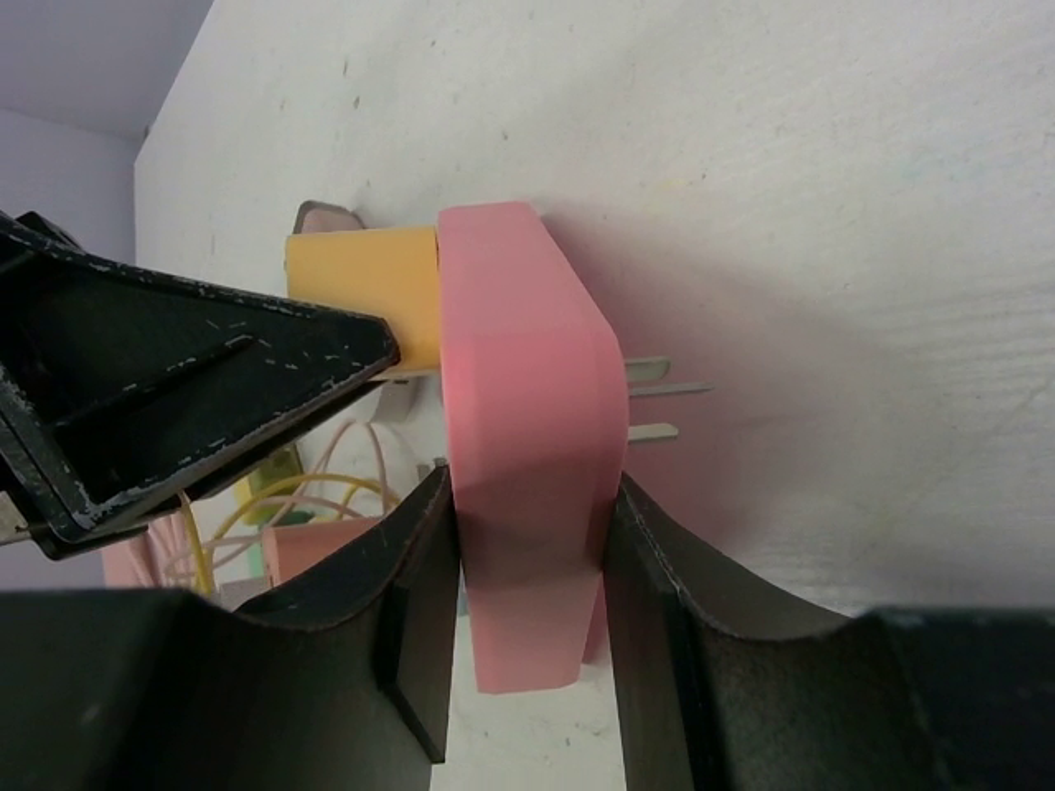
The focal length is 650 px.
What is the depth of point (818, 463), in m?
0.15
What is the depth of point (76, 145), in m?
0.76
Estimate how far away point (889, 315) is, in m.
0.14
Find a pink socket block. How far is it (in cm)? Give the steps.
Pixel: (529, 350)
Edges: (451, 453), (626, 435)
Size in pixels = sqrt((626 - 451)**2 + (453 - 435)**2) = 176 px
Real size ~ 3.0 cm
Depth = focal length * real size / size in pixels = 650 * 3.0 / 176 = 11.1 cm
